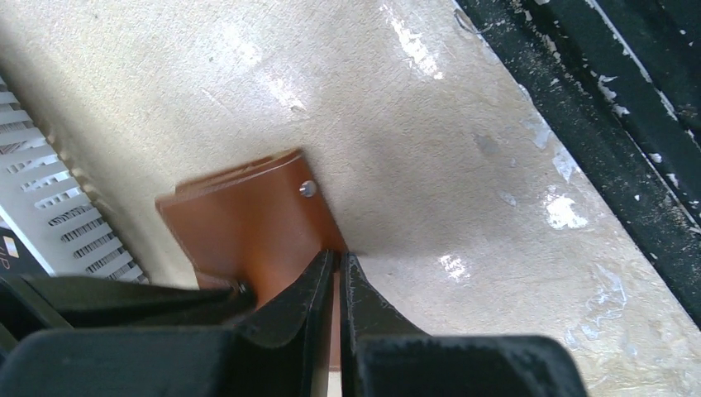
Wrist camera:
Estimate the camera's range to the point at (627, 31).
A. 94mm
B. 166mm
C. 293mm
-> A
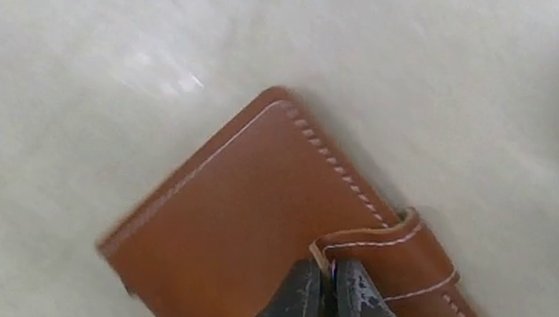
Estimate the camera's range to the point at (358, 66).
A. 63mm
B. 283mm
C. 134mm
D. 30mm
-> C
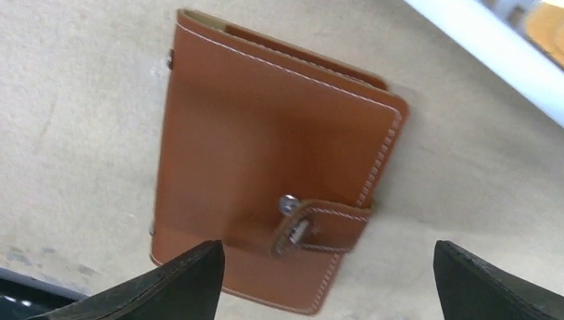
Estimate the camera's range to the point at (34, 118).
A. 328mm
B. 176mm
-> B
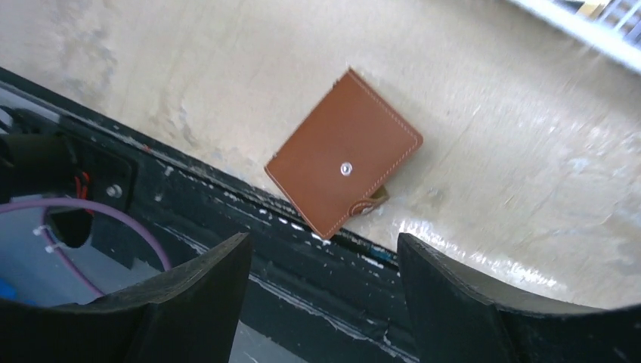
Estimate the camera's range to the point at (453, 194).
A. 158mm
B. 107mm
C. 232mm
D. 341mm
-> C
